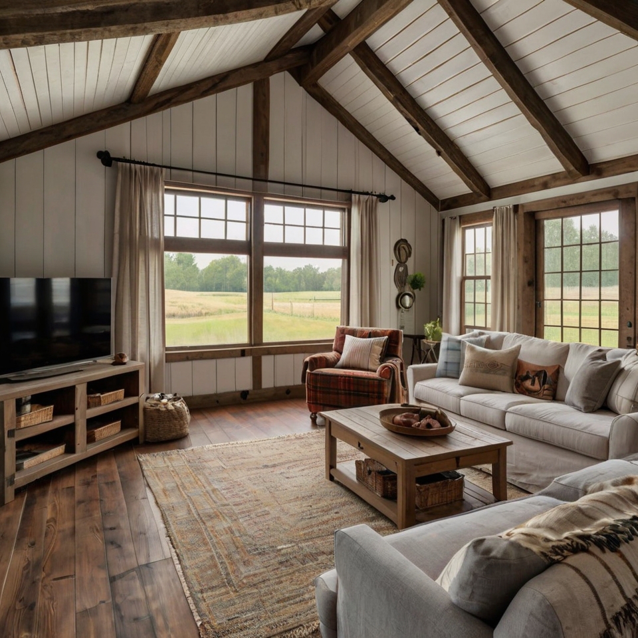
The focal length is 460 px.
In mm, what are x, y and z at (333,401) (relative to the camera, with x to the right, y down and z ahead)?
(141, 776, 4375)

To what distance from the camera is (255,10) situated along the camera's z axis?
95.3 inches

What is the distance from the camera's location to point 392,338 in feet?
15.9

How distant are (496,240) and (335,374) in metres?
2.70

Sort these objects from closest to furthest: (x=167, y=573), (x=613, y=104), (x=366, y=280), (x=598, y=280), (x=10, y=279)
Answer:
(x=167, y=573) < (x=10, y=279) < (x=613, y=104) < (x=598, y=280) < (x=366, y=280)

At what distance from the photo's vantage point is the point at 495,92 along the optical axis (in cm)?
444

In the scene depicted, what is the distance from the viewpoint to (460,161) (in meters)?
5.47

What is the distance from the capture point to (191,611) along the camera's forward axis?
183 centimetres

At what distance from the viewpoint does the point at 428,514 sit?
2.47m

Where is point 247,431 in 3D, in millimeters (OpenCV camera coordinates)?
(-647, 1021, 4195)

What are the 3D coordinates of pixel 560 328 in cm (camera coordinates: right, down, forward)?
(265, 11, 507)

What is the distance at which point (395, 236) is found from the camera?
6316 mm

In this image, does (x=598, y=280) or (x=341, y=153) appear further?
(x=341, y=153)

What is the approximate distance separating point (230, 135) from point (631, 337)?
15.0ft

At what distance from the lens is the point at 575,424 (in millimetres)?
2742

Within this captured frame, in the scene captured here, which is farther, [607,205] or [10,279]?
[607,205]

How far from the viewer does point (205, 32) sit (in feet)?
11.4

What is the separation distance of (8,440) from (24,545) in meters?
0.78

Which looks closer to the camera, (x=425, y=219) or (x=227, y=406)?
(x=227, y=406)

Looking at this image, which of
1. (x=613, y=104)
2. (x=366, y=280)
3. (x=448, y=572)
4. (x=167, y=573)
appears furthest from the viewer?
(x=366, y=280)

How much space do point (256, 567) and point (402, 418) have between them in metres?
1.12

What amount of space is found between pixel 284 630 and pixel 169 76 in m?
4.30

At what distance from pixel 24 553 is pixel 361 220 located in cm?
477
